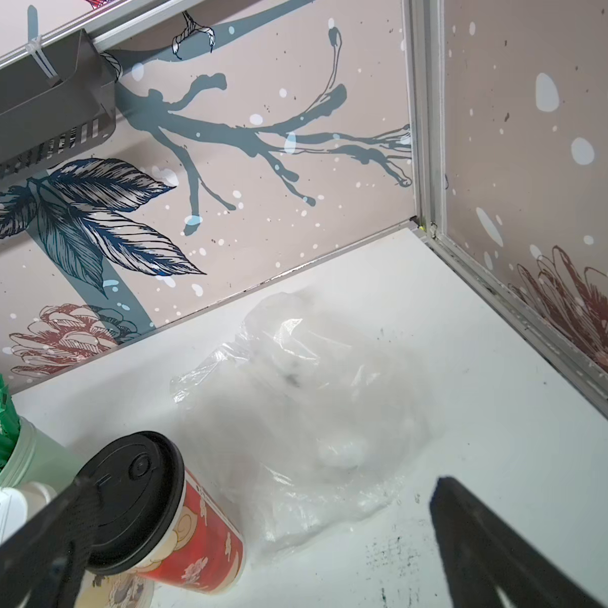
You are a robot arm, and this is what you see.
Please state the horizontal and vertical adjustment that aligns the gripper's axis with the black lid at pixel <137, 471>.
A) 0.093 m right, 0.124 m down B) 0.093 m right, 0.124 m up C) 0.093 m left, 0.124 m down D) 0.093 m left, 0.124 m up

C

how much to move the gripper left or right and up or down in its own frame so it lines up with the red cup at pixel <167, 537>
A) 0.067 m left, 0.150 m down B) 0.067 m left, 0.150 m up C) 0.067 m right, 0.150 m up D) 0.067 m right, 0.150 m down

A

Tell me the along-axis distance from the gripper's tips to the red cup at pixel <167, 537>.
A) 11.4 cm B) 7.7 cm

B

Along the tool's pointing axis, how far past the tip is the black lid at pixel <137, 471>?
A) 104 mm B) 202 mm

A

